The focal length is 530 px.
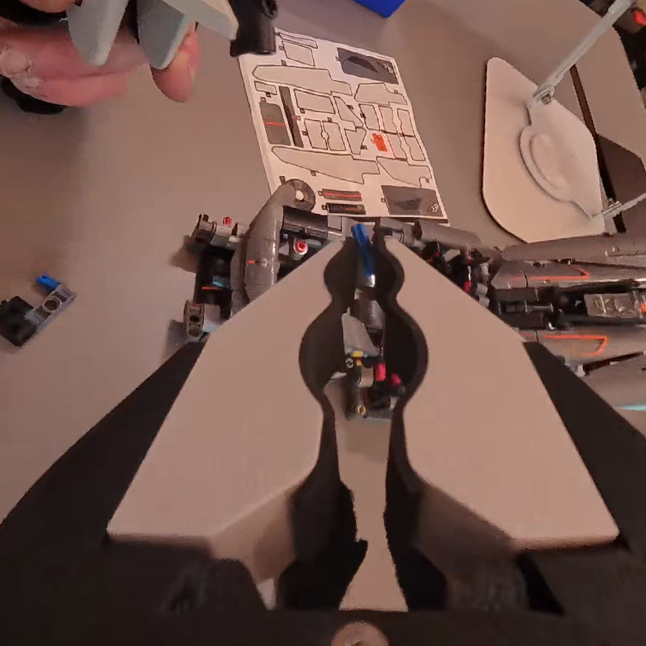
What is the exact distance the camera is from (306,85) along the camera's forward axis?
0.371 m

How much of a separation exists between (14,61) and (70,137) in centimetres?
6.9

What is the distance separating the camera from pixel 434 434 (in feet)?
0.253

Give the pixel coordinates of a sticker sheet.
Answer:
(336, 126)

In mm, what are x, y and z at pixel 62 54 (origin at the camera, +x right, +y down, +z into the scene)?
(-102, -107, 212)

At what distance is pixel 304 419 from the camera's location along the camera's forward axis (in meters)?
0.080

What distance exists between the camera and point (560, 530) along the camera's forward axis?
6.4cm

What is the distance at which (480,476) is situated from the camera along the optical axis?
0.071 meters

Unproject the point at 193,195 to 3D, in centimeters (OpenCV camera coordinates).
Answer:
(-7.1, -7.2, 29.7)

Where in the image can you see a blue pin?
(364, 249)

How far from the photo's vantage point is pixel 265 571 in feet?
0.242

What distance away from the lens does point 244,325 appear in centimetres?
10.0

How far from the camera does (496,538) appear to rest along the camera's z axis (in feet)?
0.210
